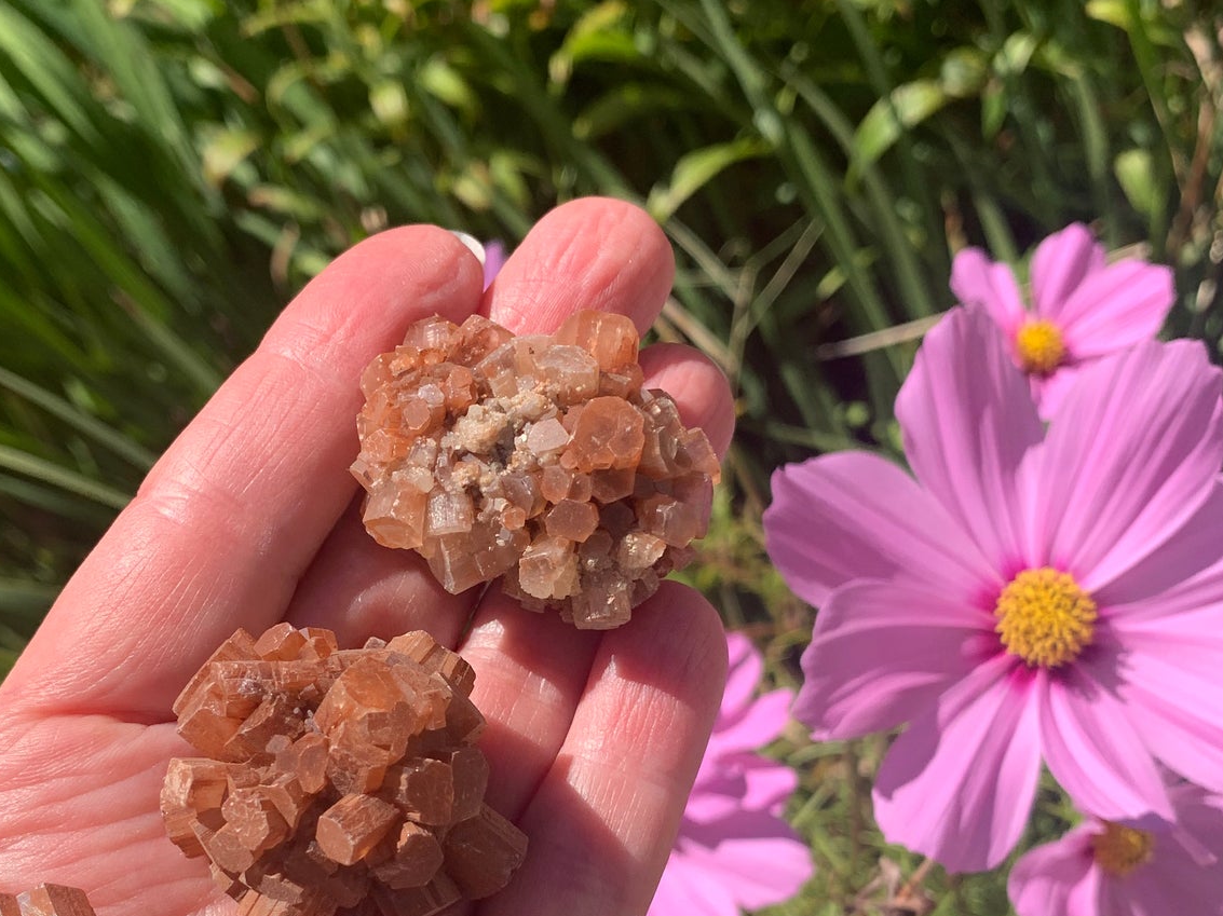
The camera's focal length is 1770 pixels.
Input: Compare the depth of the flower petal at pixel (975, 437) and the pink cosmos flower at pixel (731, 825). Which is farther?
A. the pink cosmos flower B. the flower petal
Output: A
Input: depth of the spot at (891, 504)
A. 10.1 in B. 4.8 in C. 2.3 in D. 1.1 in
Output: A
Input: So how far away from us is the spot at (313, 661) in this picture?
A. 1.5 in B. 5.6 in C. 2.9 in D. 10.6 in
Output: D
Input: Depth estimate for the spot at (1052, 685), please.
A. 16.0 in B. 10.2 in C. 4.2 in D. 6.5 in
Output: B
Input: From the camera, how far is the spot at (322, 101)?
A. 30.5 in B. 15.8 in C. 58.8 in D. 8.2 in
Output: B
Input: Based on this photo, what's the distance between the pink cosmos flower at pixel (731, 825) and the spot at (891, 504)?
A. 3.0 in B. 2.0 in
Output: A
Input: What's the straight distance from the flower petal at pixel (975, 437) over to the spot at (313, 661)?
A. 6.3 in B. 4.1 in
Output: B
